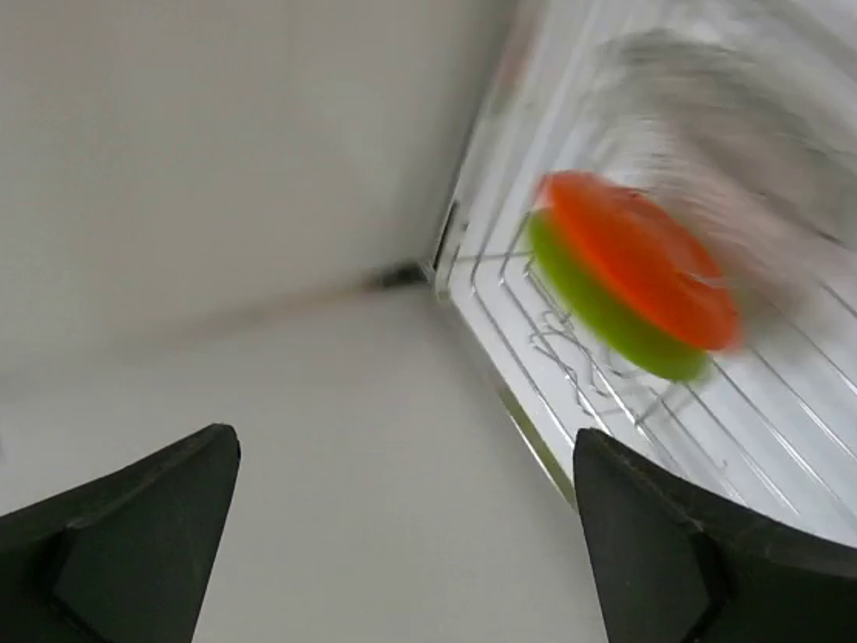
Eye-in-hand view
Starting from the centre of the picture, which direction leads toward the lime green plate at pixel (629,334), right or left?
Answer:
right
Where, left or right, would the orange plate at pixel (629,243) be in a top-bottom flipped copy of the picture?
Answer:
right
